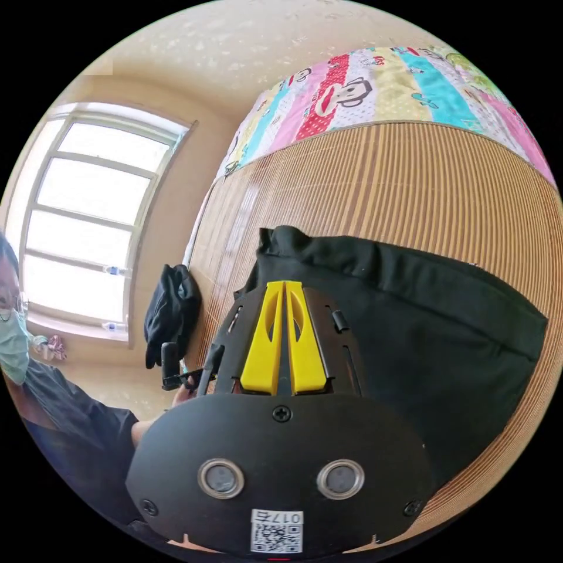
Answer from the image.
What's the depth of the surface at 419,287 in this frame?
126 millimeters

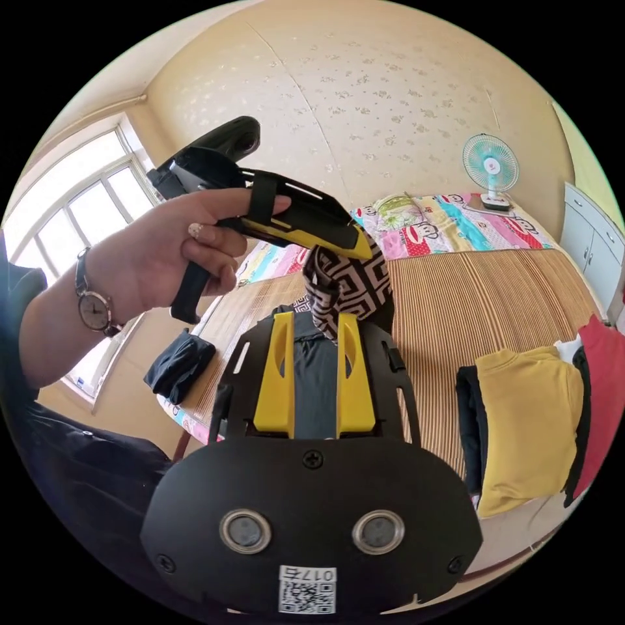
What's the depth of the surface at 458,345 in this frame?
387 millimeters

